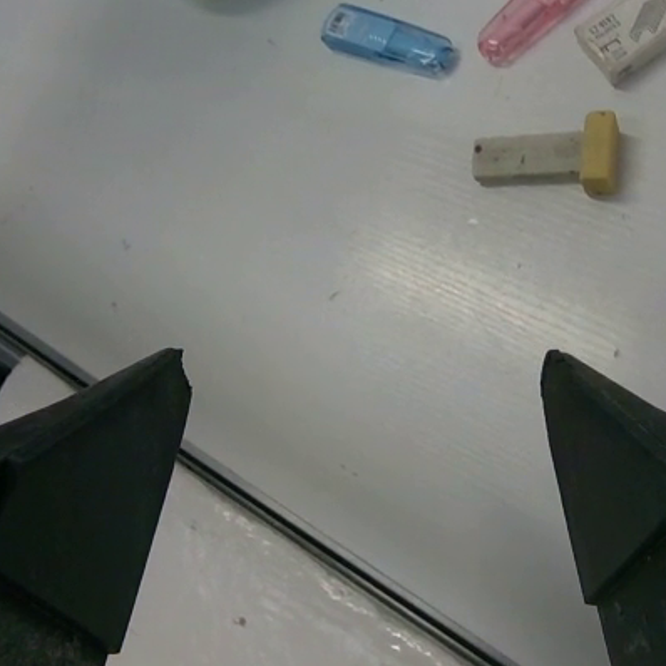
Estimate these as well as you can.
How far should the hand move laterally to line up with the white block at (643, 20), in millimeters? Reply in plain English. For the white block at (643, 20): 121 millimetres right.
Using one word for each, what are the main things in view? Eraser, packages, table, gripper
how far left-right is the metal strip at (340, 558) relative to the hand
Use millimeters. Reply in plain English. 17 millimetres left, roughly.
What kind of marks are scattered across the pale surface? Small dark specks are scattered across it.
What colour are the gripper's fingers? Black
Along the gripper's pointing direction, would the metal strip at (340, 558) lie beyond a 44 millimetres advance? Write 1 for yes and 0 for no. 0
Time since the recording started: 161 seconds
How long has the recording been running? 161 seconds
